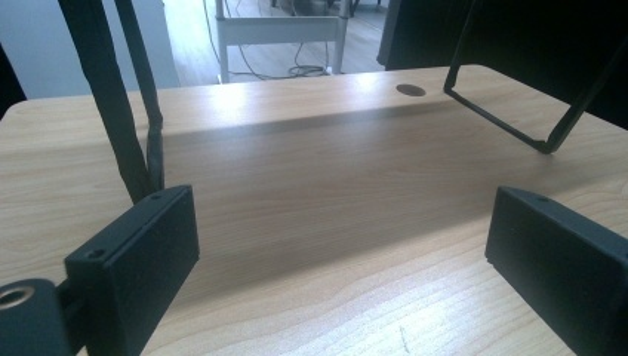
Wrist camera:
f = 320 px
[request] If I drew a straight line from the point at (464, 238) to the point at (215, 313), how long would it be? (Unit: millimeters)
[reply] Straight line: 199 millimeters.
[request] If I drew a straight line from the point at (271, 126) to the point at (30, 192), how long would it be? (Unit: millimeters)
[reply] Straight line: 234 millimeters.
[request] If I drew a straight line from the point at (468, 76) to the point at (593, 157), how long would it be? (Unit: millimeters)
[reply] Straight line: 261 millimeters.
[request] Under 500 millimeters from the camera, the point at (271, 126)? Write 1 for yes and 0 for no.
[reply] 1
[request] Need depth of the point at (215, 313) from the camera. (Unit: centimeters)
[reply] Roughly 19.8 centimeters.
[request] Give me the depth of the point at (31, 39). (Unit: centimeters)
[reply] I'd estimate 128.1 centimeters.
